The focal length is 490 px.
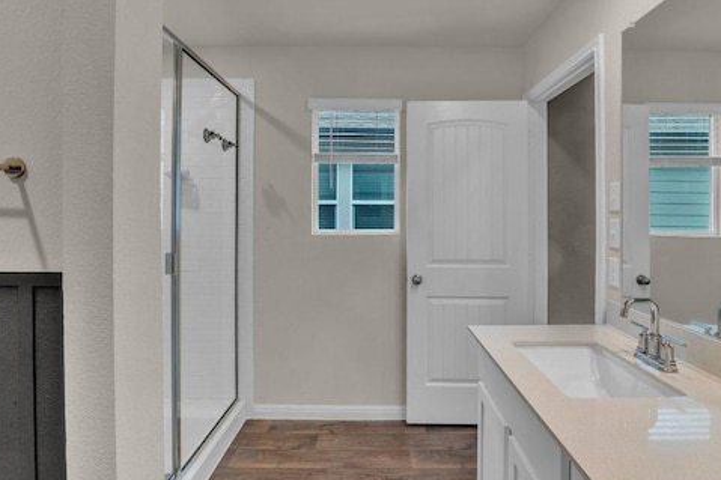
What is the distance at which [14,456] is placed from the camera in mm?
1312

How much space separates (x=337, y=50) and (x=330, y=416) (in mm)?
2404

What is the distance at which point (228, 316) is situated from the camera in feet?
10.1

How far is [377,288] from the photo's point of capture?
327 cm

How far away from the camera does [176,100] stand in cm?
227

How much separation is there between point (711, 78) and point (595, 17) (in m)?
0.85

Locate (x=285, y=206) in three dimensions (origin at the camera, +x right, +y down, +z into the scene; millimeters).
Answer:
(-493, -223, 3240)

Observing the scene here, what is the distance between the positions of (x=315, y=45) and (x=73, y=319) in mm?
2490

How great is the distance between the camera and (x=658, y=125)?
1.63 m

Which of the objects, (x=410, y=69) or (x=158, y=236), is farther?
(x=410, y=69)

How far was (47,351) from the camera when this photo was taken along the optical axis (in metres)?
1.29

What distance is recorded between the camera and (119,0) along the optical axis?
3.74 feet

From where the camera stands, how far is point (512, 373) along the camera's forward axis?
1496mm

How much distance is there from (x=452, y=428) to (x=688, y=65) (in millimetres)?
2412

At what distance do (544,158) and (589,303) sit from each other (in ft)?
3.13

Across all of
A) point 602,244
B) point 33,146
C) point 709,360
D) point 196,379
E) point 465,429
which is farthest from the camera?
point 465,429

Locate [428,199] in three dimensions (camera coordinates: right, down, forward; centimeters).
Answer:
(43, -26, 306)

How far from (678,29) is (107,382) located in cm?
194

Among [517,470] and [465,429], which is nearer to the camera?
[517,470]

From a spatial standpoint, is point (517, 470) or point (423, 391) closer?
point (517, 470)

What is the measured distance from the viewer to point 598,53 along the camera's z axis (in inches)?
79.5

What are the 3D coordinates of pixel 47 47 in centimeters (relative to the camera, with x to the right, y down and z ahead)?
(-80, -49, 124)

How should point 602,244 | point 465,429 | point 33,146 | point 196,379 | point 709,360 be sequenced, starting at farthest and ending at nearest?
point 465,429 → point 196,379 → point 602,244 → point 709,360 → point 33,146
